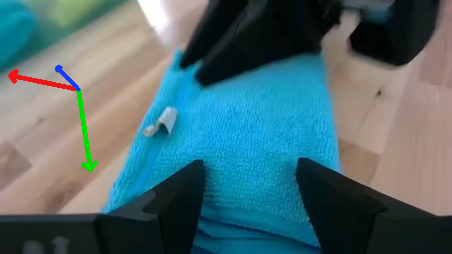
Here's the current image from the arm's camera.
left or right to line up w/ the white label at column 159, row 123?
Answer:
left
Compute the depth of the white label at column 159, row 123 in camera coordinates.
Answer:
12.7 centimeters
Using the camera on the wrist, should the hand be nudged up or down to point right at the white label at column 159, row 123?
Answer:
up
